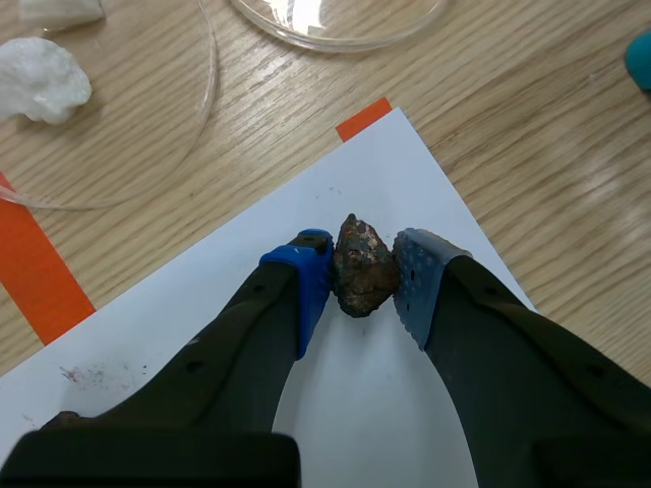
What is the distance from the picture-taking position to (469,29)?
130 millimetres

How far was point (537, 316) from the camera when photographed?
0.087 metres

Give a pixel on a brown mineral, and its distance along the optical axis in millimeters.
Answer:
(363,265), 130 millimeters

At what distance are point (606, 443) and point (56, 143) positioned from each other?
157mm

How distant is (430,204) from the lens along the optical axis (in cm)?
12.9

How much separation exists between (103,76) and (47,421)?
112mm

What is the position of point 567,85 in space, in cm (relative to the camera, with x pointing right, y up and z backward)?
(7.8, 5.4, -13.0)

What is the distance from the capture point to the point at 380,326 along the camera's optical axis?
128 mm

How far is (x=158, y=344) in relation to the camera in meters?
0.127

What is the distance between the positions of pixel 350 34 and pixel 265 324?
0.317ft

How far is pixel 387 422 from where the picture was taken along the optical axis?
5.02 inches

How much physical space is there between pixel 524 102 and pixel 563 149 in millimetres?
20

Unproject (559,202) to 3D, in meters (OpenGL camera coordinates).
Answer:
(0.075, 0.016, -0.130)

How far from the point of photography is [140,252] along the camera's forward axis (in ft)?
0.417

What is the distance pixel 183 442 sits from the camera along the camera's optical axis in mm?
51
